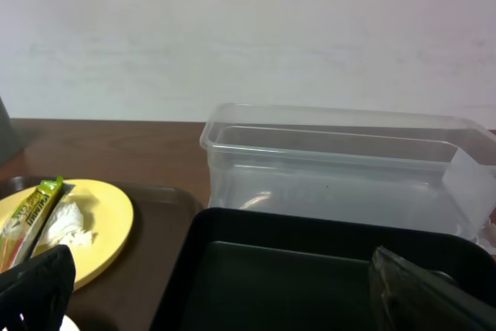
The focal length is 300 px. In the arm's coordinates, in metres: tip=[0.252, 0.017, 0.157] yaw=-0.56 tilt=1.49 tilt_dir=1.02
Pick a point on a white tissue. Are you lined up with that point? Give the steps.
White tissue: pixel (64, 221)
Where the gripper would land, going straight down: below the picture
Gap right in the picture ≈ -0.174 m
Gap up in the picture ≈ 0.185 m
Picture right, in the arm's axes = (cos(yaw), sin(yaw)) = (cos(-0.56), sin(-0.56)) = (0.847, -0.531)
Picture up, in the arm's axes = (-sin(yaw), cos(yaw)) = (0.531, 0.847)
Move = gap right * picture right + gap up * picture up = -0.174 * (0.847, -0.531) + 0.185 * (0.531, 0.847) = (-0.049, 0.249) m
Target = tip + move = (0.252, 0.017) + (-0.049, 0.249) = (0.203, 0.266) m
Length of the move = sqrt((-0.049)^2 + 0.249^2) = 0.254 m
Lined up (within 0.02 m)? 0.254 >= 0.02, so no
